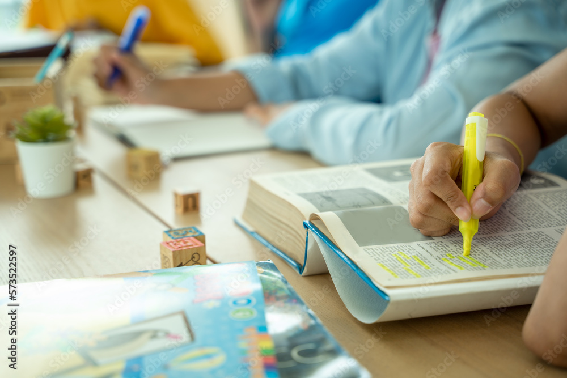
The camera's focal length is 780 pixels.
Operator: Can you estimate how wide the yellow highlighter pen at (472,170) actually is? Report lengths in mm.
Robot: 15 millimeters
Operator: Can you estimate how wide the white plant pot actually is? Report lengths in mm.
Robot: 71 millimeters
Operator: Which of the highlighter cap and the white notebook is the physically bigger object?
Robot: the white notebook
Operator: Okay, and how long is the yellow highlighter pen at (472,170)? Report lengths in mm.
Robot: 114 millimeters
Operator: Pick the farther one: the white plant pot or the yellow highlighter pen at (472,170).
Robot: the white plant pot
Operator: Give me the depth of the highlighter cap. Report lengths in mm.
Robot: 623 millimeters
